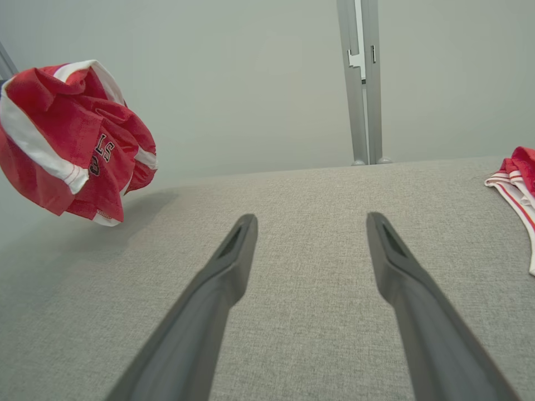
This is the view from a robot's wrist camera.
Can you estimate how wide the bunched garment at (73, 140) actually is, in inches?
5.7in.
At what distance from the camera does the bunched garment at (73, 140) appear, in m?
0.287m.
